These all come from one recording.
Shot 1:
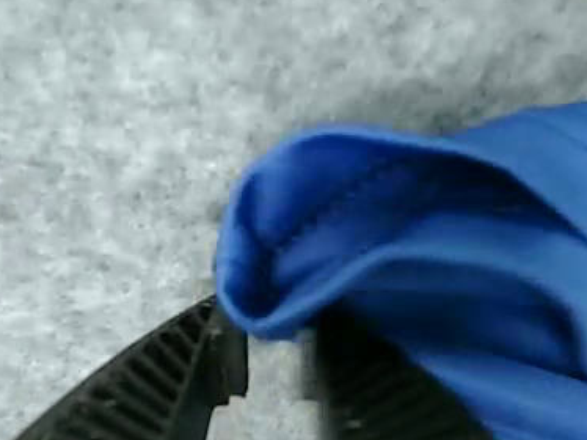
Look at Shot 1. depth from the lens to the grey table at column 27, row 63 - 10.0 cm
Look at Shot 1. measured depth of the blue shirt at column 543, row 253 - 10.7 cm
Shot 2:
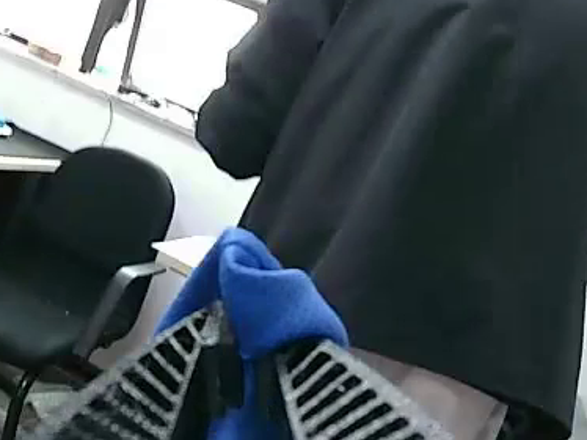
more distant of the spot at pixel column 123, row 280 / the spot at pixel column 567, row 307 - The spot at pixel column 123, row 280
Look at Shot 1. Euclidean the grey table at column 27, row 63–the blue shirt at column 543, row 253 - 8.0 cm
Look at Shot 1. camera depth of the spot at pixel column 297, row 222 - 11.1 cm
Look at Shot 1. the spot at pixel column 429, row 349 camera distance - 11.9 cm
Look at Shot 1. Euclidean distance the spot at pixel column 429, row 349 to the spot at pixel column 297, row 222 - 3.1 cm
